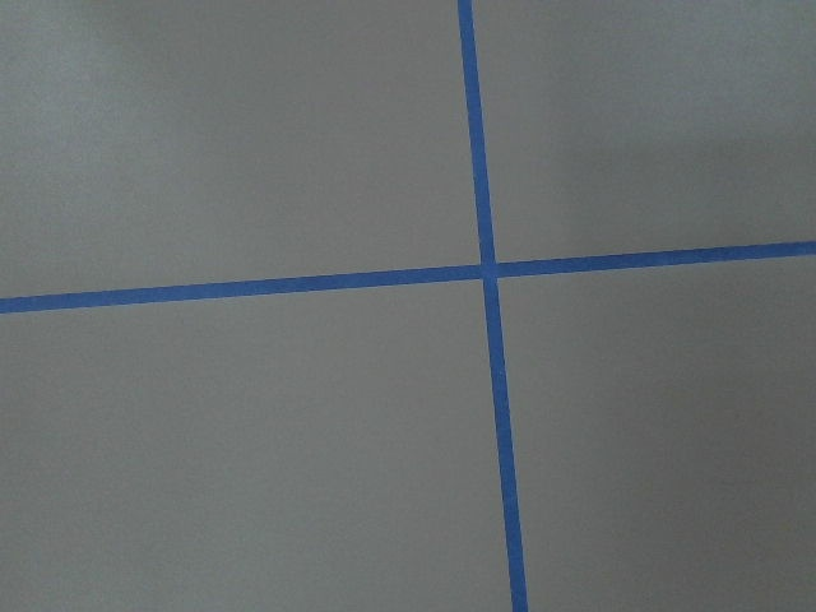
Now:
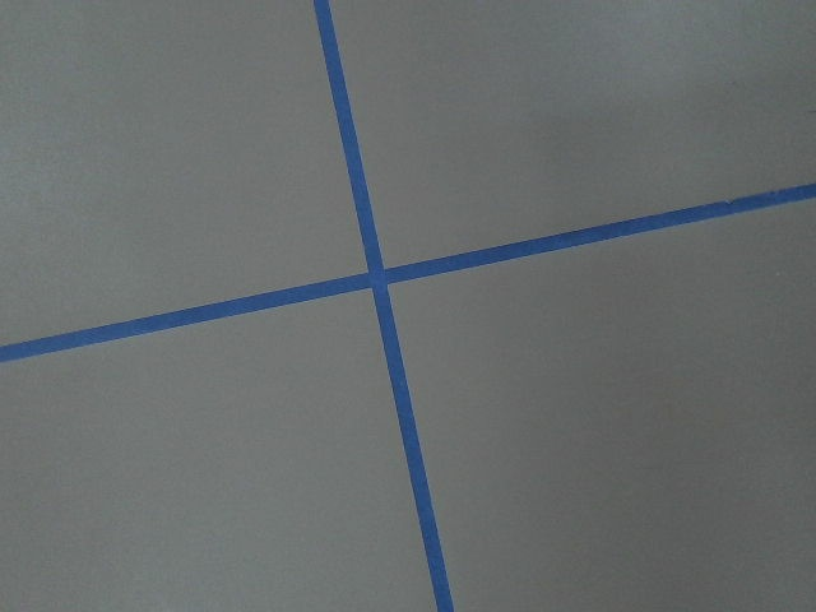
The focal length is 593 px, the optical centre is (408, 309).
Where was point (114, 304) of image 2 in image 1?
[240, 264]
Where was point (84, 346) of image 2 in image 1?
[207, 300]
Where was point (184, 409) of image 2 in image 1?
[292, 371]
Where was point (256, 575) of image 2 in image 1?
[341, 540]
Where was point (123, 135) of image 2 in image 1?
[268, 110]
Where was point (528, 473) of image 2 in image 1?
[614, 476]
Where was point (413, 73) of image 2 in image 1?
[544, 84]
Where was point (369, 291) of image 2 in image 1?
[479, 281]
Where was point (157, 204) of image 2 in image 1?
[292, 177]
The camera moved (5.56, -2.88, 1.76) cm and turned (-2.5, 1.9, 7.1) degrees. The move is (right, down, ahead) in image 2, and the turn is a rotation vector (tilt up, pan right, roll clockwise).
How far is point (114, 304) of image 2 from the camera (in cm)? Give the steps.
Match in image 1: (240, 264)
Lens distortion: small
Corrected for the turn = (240, 264) rotated by (2.5, -1.9, -7.1) degrees = (212, 260)
Shift in x = 212 - 114 = 98 px
Pixels from centre = 212 - 408 = -196 px
Depth = (focal length × move right - pixels from centre × move ahead) / shift = (593 × 5.56 - (-196) × 1.76) / 98 = (3297.08 - (-344.96)) / 98 = 3642.04 / 98 = 37.2 cm
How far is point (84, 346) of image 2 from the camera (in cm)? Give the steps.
Match in image 1: (207, 300)
Lens distortion: small
Corrected for the turn = (207, 300) rotated by (2.5, -1.9, -7.1) degrees = (184, 300)
Shift in x = 184 - 84 = 100 px
Pixels from centre = 184 - 408 = -224 px
Depth = (focal length × move right - pixels from centre × move ahead) / shift = (593 × 5.56 - (-224) × 1.76) / 100 = (3297.08 - (-394.24)) / 100 = 3691.32 / 100 = 36.9 cm
